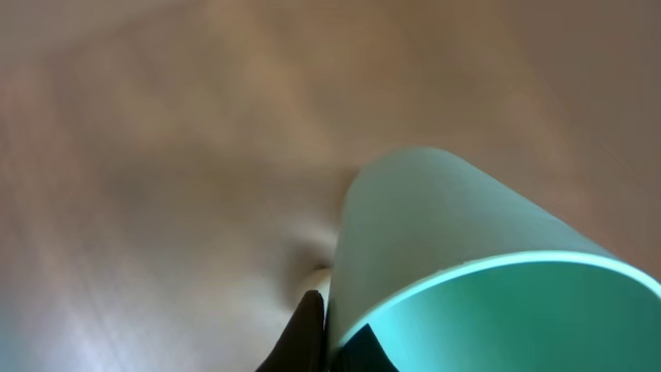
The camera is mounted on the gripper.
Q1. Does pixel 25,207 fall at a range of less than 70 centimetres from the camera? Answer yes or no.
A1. Yes

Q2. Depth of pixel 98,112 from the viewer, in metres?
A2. 0.421 metres

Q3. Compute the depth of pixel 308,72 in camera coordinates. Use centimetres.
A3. 48.9 centimetres

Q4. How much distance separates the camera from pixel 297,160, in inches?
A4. 18.4 inches

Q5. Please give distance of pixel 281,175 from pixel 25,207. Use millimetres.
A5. 301 millimetres

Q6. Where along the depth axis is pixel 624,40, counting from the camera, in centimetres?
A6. 63.6 centimetres

